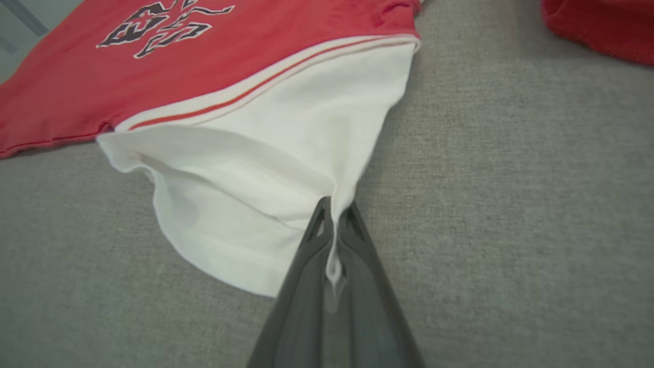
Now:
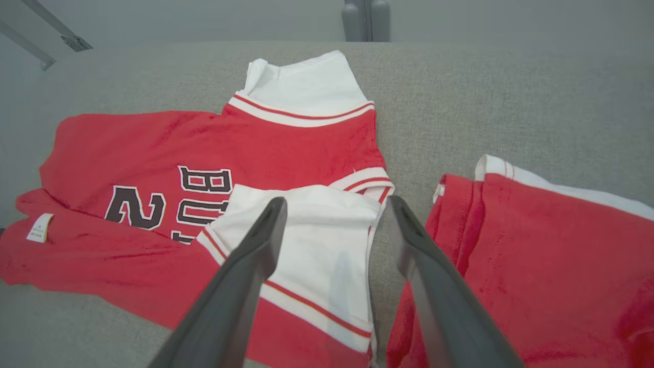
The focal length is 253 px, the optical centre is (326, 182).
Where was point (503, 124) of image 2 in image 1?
out of view
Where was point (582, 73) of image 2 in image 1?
out of view
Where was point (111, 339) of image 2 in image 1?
[83, 177]
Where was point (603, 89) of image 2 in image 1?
out of view
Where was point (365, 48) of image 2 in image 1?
out of view
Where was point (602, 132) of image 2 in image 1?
out of view
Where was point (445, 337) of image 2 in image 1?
on the gripper
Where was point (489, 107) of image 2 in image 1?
out of view
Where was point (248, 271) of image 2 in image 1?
on the gripper
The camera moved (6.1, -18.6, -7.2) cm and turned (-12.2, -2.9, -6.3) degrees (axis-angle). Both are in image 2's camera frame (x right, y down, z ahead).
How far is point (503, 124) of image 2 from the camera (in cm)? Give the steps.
Same point in image 1: out of view, so can't triangulate
Depth ≈ 21.3 cm
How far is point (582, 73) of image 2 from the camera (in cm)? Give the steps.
Same point in image 1: out of view, so can't triangulate
Depth ≈ 22.3 cm
